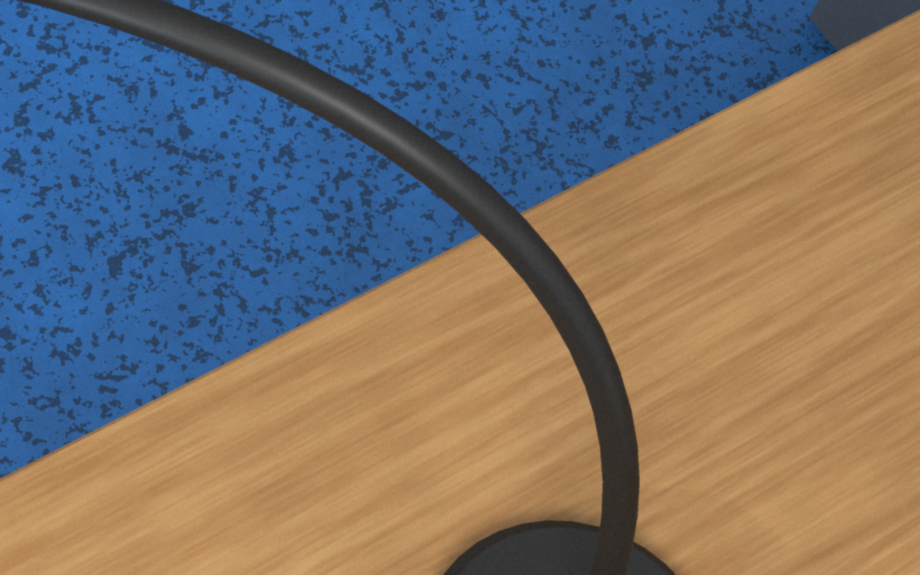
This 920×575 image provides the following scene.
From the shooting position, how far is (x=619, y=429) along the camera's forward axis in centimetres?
70.8

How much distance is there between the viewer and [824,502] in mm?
922

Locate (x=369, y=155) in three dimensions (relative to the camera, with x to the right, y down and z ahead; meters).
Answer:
(-0.067, -0.098, 1.753)

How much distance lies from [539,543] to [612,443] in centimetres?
16.4

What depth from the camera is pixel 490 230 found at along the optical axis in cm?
65.0

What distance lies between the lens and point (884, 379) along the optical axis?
0.956 meters

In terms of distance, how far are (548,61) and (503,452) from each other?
3.130 feet

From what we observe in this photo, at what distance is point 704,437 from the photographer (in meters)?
0.926

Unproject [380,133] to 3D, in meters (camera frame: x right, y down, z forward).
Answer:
(-0.021, -0.041, 0.636)

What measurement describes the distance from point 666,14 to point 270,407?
3.409 ft

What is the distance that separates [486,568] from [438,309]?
0.119m

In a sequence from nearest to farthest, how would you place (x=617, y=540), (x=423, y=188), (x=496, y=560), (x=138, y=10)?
(x=138, y=10) < (x=617, y=540) < (x=496, y=560) < (x=423, y=188)

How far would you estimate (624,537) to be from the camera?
2.487 ft

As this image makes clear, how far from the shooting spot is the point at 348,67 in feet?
5.871

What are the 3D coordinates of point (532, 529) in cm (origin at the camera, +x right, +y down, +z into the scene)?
(2.7, 8.9, 87.2)

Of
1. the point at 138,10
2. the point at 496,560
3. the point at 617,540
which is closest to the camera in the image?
the point at 138,10

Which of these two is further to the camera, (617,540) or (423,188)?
(423,188)

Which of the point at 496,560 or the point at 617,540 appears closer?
the point at 617,540

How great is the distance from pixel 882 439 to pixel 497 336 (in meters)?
0.159

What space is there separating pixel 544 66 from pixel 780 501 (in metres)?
0.943

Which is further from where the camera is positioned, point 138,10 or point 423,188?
point 423,188

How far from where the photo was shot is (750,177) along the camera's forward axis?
0.994 meters

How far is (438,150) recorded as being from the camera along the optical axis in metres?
0.641
